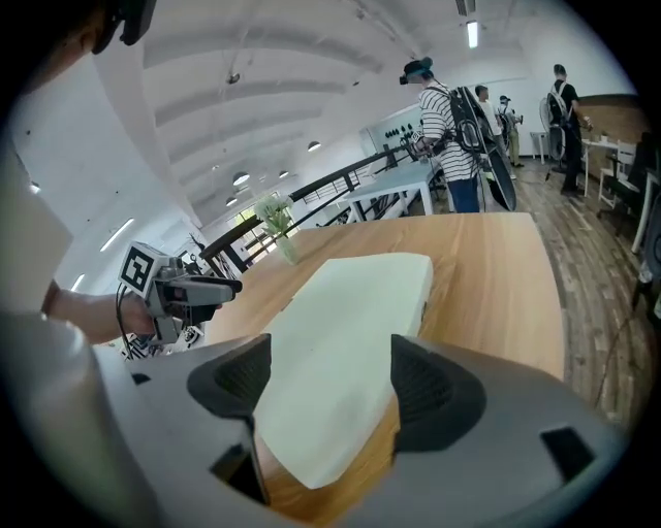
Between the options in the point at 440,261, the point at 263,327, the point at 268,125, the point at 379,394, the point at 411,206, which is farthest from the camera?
the point at 268,125

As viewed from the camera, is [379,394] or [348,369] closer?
[379,394]

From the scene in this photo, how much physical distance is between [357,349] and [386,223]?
0.503m

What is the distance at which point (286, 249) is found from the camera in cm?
59.3

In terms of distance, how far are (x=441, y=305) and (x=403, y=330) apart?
0.111 m

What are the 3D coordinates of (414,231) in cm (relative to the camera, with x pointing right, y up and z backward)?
(25.6, 8.9, -43.0)

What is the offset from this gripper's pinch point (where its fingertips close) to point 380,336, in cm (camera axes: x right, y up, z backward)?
(6.8, -3.8, -6.4)

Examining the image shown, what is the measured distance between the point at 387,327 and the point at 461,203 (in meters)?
1.196

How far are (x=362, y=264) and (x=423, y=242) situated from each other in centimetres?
19.9

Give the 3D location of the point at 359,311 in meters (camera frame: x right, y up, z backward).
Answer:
(0.044, -0.074, -0.217)

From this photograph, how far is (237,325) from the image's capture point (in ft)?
1.461

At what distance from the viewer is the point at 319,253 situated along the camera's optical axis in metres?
0.618

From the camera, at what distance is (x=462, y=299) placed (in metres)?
0.204

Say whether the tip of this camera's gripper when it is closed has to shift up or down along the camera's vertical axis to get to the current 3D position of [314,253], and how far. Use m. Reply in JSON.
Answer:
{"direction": "up", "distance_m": 0.086}

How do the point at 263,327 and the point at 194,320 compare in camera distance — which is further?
the point at 263,327

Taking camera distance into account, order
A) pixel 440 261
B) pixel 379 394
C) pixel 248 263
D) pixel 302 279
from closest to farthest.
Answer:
pixel 379 394, pixel 440 261, pixel 302 279, pixel 248 263

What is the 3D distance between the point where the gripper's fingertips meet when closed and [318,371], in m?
0.100

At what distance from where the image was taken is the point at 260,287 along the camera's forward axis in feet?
2.007

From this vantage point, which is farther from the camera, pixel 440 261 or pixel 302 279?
pixel 302 279

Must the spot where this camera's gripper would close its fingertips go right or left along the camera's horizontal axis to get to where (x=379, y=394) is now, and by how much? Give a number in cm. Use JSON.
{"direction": "right", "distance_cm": 5.5}

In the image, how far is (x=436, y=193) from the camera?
2.270 m

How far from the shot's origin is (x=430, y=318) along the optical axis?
212 mm

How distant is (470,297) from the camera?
19.8 cm

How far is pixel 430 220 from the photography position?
441 mm

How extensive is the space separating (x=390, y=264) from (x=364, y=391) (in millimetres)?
202

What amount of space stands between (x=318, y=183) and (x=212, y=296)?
56.42 inches

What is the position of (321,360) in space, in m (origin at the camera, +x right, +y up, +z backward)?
(-0.010, -0.126, -0.178)
